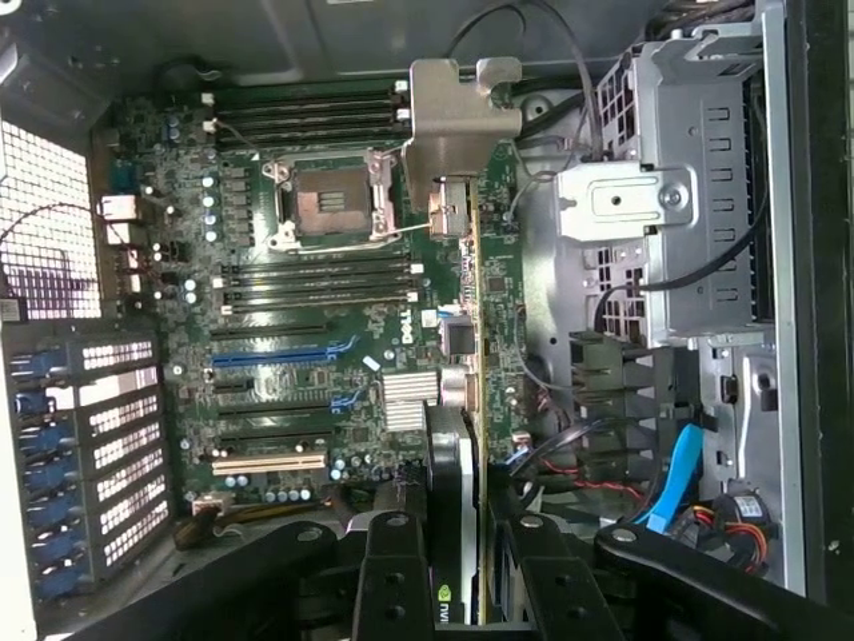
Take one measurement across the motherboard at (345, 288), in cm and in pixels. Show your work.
True size ≈ 28.7 cm
Endpoints: (154, 304), (521, 274)
Apparent size = sqrt((521 - 154)^2 + (304 - 274)^2) = 368 px
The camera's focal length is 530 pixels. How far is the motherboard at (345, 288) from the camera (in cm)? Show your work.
Depth = focal length * true size / apparent size = 530 * 28.7 / 368 = 41.3 cm
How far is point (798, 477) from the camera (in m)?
0.272
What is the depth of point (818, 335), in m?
0.268
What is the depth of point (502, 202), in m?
0.409
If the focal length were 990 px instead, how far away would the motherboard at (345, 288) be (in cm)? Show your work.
Depth = focal length * true size / apparent size = 990 * 28.7 / 368 = 77.2 cm
